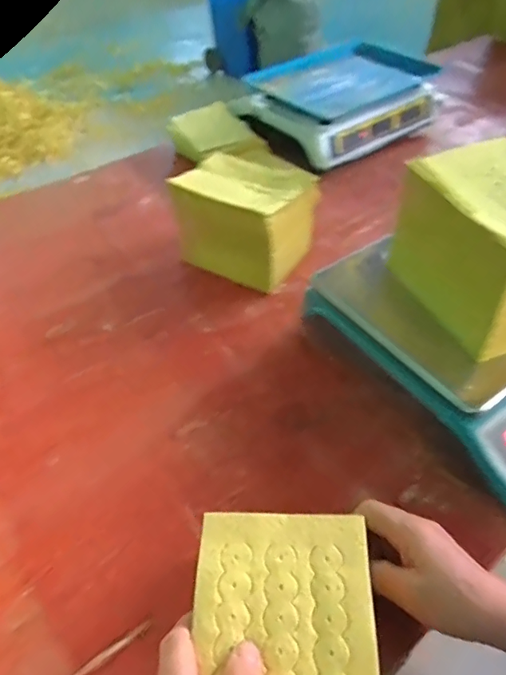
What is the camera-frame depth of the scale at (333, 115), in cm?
94.1
